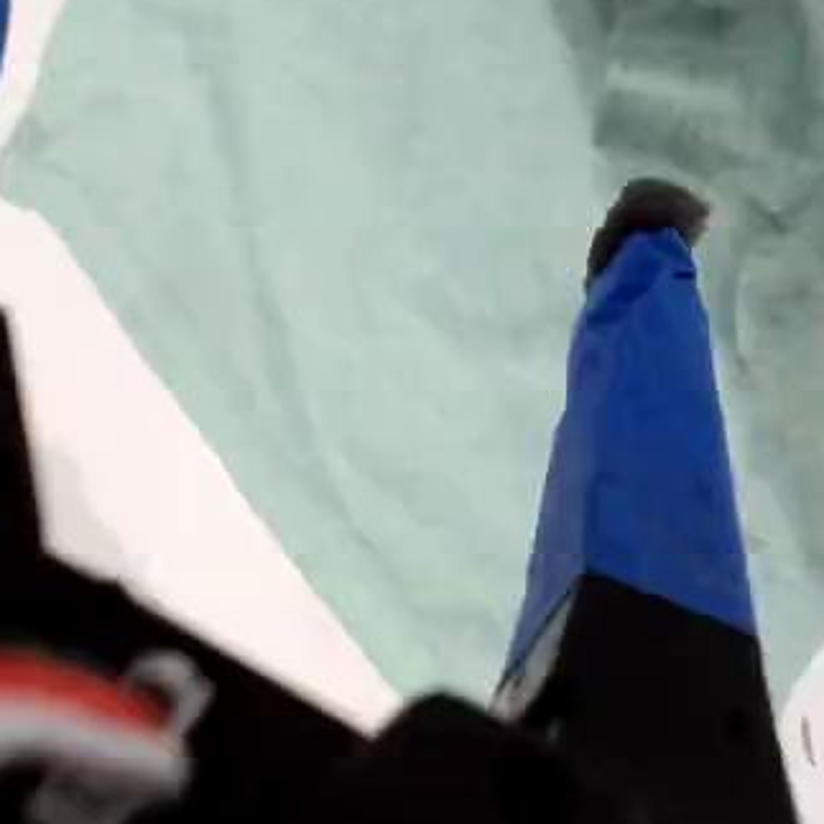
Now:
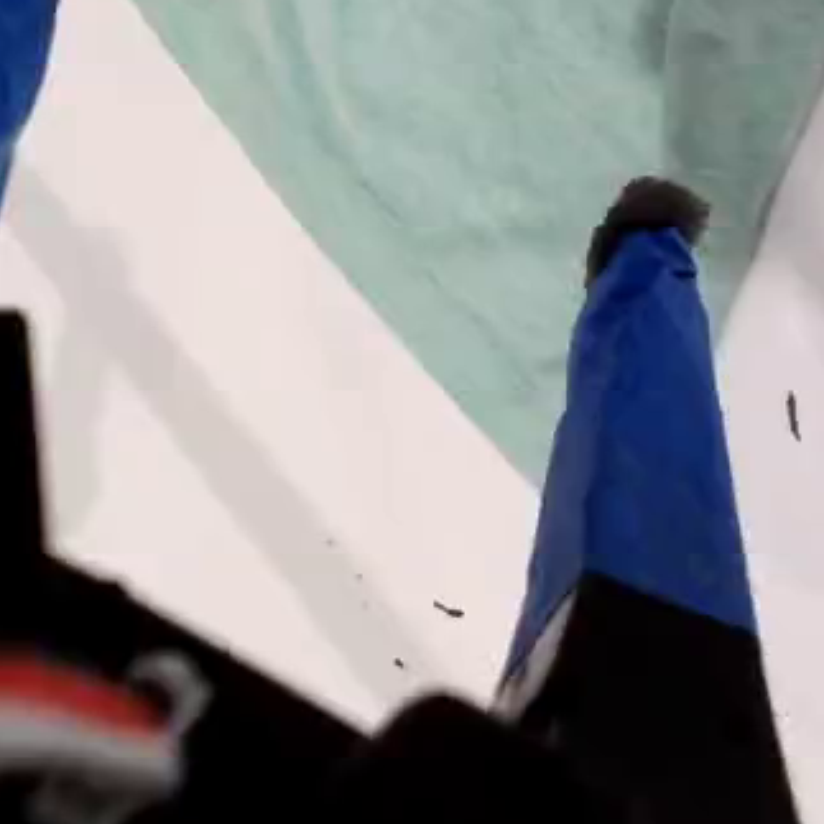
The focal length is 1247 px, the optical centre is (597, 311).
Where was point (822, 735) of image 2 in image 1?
out of view
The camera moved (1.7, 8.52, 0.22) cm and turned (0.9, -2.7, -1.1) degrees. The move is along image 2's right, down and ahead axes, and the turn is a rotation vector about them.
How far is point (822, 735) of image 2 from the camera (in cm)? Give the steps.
Match in image 1: out of view, so can't triangulate
Depth by eye ≈ 31.5 cm
